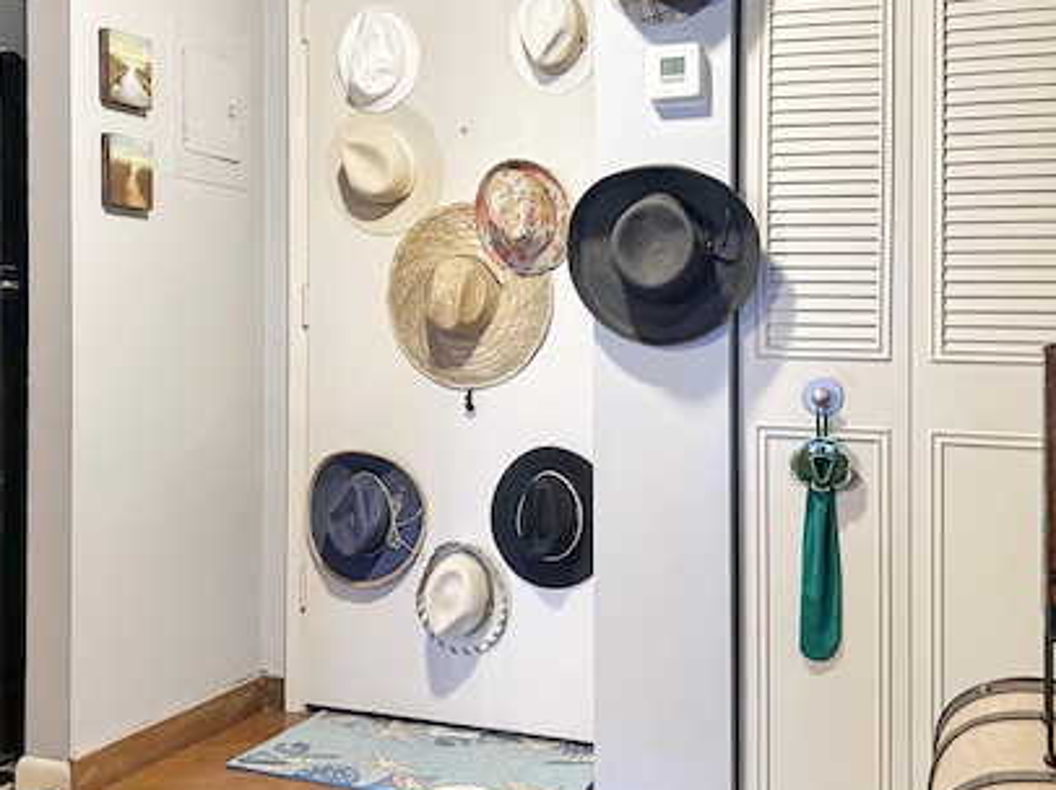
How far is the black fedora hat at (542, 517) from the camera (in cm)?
331.1
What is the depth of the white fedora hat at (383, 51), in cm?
350.8
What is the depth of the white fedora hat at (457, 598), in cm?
335.0
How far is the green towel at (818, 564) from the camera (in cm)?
239.6
